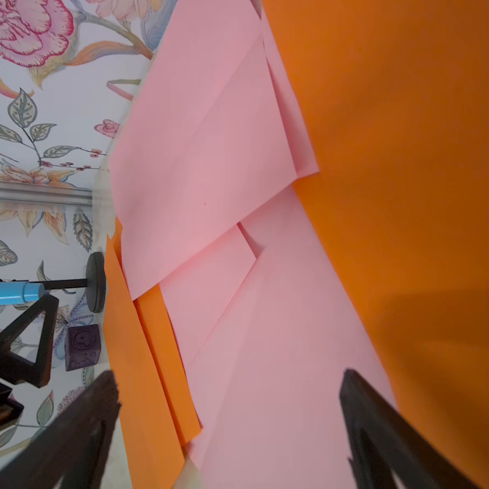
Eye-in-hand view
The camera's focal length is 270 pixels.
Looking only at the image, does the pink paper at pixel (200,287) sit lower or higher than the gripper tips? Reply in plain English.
In the image, the pink paper at pixel (200,287) appears higher than the gripper tips.
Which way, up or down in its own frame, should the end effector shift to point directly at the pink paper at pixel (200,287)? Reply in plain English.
For pointing at the pink paper at pixel (200,287), the required vertical shift in the gripper frame is down.
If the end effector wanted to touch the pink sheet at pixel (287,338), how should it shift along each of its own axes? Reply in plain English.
The hand-frame displacement from the fingertips to the pink sheet at pixel (287,338) is 3.0 cm right, 2.1 cm down and 4.2 cm forward.
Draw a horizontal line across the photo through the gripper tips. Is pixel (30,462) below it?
Yes.
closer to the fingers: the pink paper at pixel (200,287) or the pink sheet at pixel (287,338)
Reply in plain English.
Comparing distances from the fingertips to the pink paper at pixel (200,287) and to the pink sheet at pixel (287,338), the shorter one belongs to the pink sheet.
